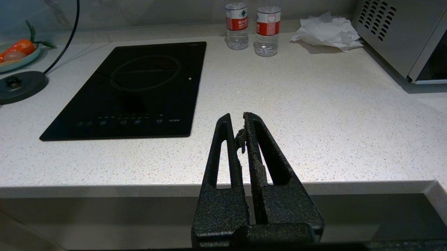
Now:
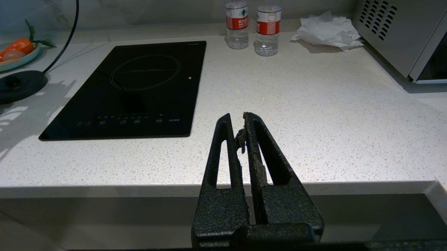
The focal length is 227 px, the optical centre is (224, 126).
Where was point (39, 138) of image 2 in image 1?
[40, 138]
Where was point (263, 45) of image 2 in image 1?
[263, 46]
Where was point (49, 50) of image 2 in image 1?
[49, 50]
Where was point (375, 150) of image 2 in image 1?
[374, 150]
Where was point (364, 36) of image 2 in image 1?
[363, 36]
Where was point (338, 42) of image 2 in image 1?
[338, 42]
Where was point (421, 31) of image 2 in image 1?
[420, 32]
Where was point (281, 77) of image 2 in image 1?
[281, 78]
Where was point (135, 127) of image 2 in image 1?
[136, 127]
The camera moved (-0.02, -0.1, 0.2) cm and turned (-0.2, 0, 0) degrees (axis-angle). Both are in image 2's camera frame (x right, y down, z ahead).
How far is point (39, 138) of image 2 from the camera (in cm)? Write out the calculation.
Same point in image 1: (40, 138)
Lens distortion: small
With the camera's turn undone = (40, 138) rotated by (0.2, 0, 0) degrees = (40, 137)
Disparity in x = 40 − 39 = 1 px, too small to triangulate
Estimated depth ≈ 45.8 cm
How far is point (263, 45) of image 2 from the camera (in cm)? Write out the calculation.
Same point in image 1: (263, 46)
Lens distortion: small
With the camera's turn undone = (263, 46) rotated by (0.2, 0, 0) degrees = (263, 45)
Disparity in x = 263 − 263 = 0 px, too small to triangulate
Estimated depth ≈ 63.7 cm
